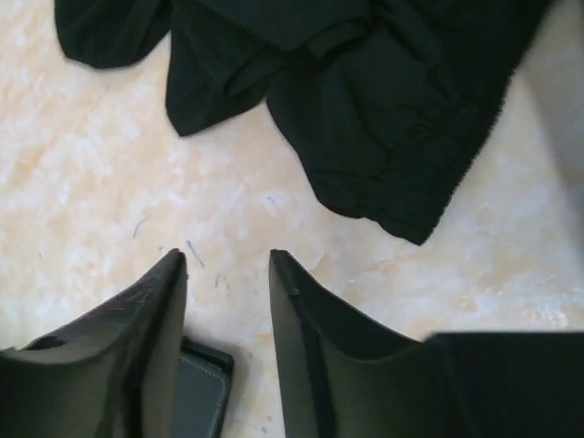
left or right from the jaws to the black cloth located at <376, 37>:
right
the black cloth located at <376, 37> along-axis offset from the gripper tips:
0.133 m
